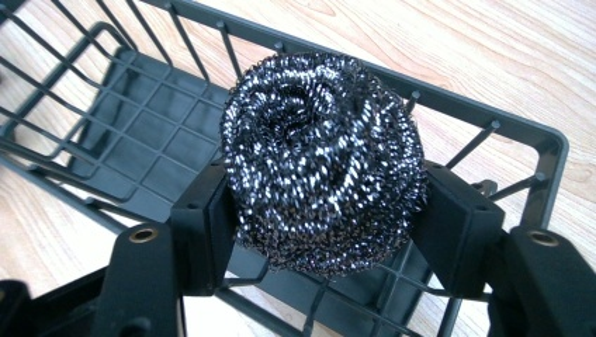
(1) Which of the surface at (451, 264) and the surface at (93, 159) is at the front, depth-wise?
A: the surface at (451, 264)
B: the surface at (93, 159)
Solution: A
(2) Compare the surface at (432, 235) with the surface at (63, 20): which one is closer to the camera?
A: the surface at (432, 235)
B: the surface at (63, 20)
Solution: A
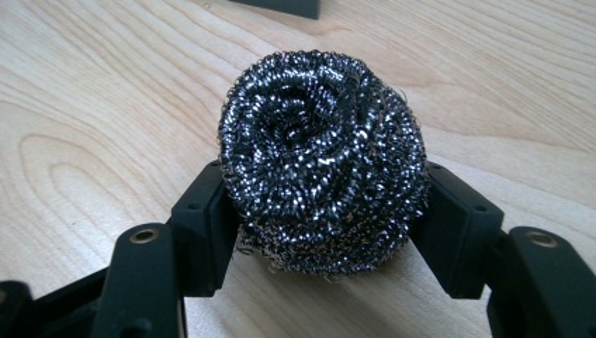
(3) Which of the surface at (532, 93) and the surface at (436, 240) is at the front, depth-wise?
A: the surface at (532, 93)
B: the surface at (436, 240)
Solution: B
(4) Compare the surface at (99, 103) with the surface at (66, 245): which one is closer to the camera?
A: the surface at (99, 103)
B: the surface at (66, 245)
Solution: B
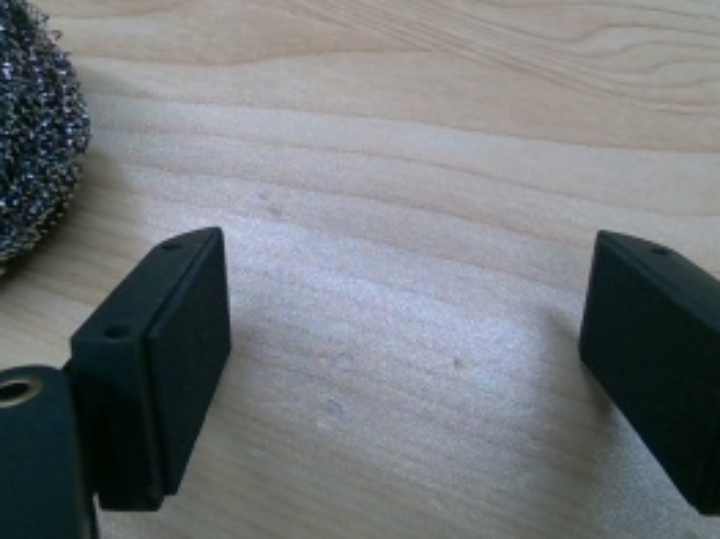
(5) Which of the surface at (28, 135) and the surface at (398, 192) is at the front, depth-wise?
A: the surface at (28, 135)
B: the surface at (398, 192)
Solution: A
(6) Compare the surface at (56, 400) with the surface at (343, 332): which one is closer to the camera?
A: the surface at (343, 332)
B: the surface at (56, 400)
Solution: B
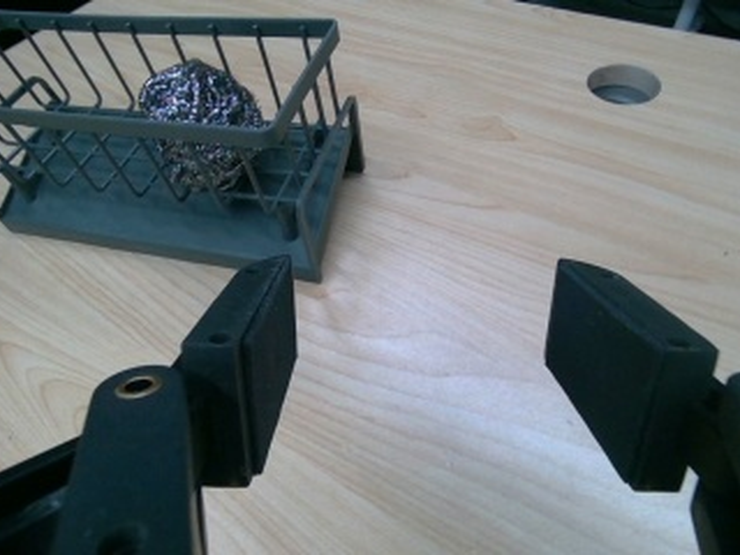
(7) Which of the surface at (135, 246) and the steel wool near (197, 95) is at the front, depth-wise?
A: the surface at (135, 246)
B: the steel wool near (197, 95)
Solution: B
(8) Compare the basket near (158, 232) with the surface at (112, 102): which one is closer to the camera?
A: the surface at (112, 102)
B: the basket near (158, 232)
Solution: B
